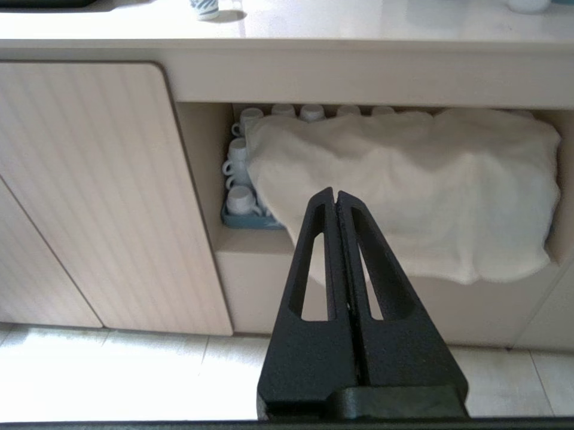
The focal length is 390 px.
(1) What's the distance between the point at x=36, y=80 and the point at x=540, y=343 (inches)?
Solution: 52.2 inches
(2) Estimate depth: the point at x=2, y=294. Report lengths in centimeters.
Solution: 114.3 centimeters
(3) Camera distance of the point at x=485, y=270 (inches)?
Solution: 33.6 inches
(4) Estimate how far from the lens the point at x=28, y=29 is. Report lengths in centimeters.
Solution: 65.1 centimeters
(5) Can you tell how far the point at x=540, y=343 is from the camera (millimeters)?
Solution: 1050 millimeters
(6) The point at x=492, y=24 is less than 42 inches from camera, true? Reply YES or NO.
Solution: YES
